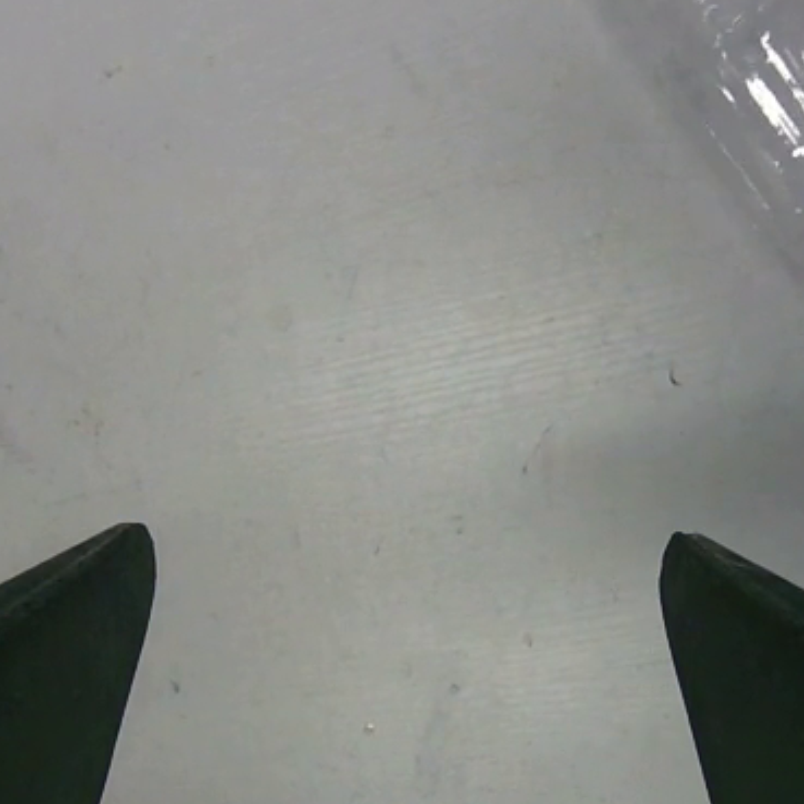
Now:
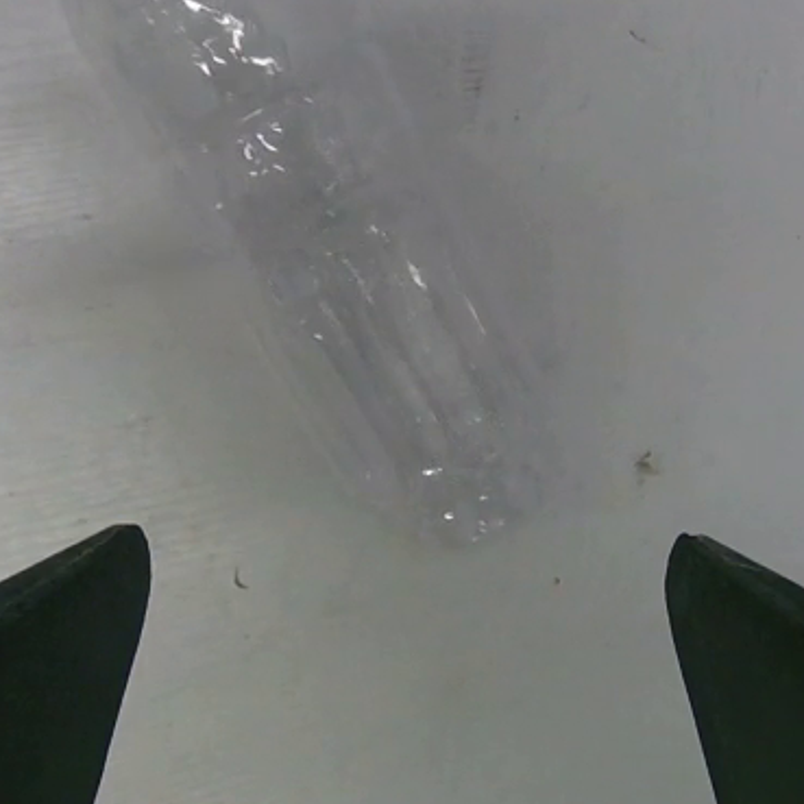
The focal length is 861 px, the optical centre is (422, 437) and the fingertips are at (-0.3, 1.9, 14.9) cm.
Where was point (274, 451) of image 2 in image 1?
[704, 257]
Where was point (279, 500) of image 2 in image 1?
[709, 302]
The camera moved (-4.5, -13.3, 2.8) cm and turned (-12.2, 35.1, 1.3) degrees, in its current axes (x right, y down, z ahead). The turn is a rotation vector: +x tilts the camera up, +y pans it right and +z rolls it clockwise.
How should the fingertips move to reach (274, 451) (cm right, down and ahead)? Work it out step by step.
In image 1: (704, 257)
Lens distortion: small
With the camera's turn undone = (704, 257) rotated by (12.2, -35.1, -1.3) degrees = (151, 49)
Disparity in y = 49 − 451 = -402 px
Pixels from centre = 49 − 437 = -388 px
Depth = (focal length × move down − pixels from centre × move ahead) ÷ disparity = (861 × (-13.3) − (-388) × 2.8) ÷ (-402) = (-11451.3 − (-1086.4)) ÷ (-402) = -10364.9 ÷ (-402) = 25.8 cm
Right of the camera = (x − centre x) × depth ÷ focal length = (274 − 422) × 25.8 ÷ 861 = -4.4 cm
Down from the camera = (y − centre y) × depth ÷ focal length = (451 − 437) × 25.8 ÷ 861 = 0.4 cm
Offset = (right, down, depth) − fingertips = (-4.4, 0.4, 25.8) − (-0.3, 1.9, 14.9) = (-4.1, -1.5, 10.9) cm
Would the fingertips close on that exact spot? no
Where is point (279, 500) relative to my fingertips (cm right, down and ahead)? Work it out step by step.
In image 1: (709, 302)
Lens distortion: small
With the camera's turn undone = (709, 302) rotated by (12.2, -35.1, -1.3) degrees = (157, 100)
Disparity in y = 100 − 500 = -400 px
Pixels from centre = 100 − 437 = -337 px
Depth = (focal length × move down − pixels from centre × move ahead) ÷ disparity = (861 × (-13.3) − (-337) × 2.8) ÷ (-400) = (-11451.3 − (-943.6)) ÷ (-400) = -10507.7 ÷ (-400) = 26.3 cm
Right of the camera = (x − centre x) × depth ÷ focal length = (279 − 422) × 26.3 ÷ 861 = -4.4 cm
Down from the camera = (y − centre y) × depth ÷ focal length = (500 − 437) × 26.3 ÷ 861 = 1.9 cm
Offset = (right, down, depth) − fingertips = (-4.4, 1.9, 26.3) − (-0.3, 1.9, 14.9) = (-4.1, 0.0, 11.4) cm
Would the fingertips close on that exact spot? no
